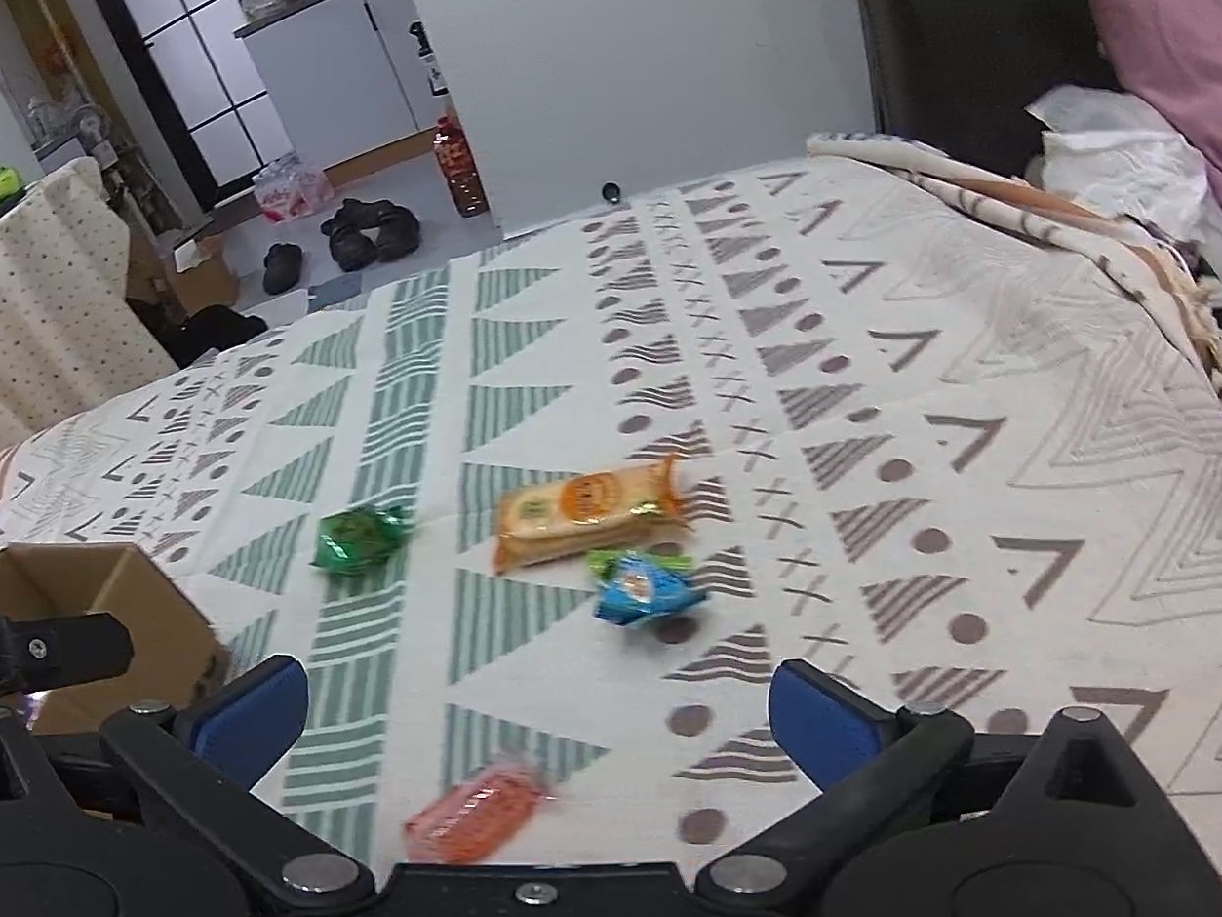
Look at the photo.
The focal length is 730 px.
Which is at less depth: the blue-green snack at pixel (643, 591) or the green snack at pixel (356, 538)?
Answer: blue-green snack
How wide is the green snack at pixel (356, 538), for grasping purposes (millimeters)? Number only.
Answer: 49
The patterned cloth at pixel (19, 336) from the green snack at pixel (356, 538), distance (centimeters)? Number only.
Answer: 82.4
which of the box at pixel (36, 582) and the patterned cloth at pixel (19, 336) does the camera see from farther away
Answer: patterned cloth
